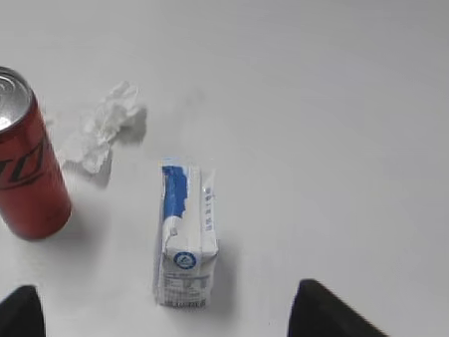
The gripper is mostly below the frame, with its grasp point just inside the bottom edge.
Input: Left or right of the claw is the can at column 7, row 150?
[1] right
[2] left
Output: 2
Input: State the distance between the gripper fingertips and the milk at column 188, row 232.
[1] 9 in
[2] 7 in
Output: 2
